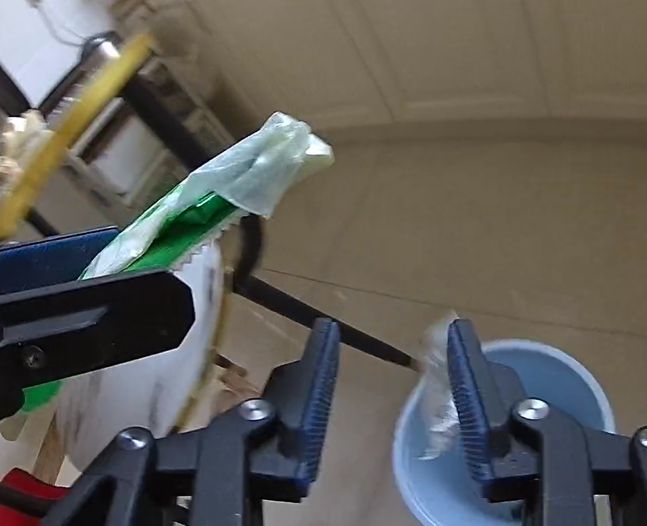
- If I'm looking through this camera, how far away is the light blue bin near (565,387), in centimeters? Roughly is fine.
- 42 centimeters
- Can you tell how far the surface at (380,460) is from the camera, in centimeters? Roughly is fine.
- 68 centimeters
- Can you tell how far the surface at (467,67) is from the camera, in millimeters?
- 756 millimeters
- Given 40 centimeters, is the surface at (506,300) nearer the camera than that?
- nope
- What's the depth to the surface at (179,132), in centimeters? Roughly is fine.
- 32 centimeters
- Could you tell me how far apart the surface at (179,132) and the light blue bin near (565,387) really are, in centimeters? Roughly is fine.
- 50 centimeters
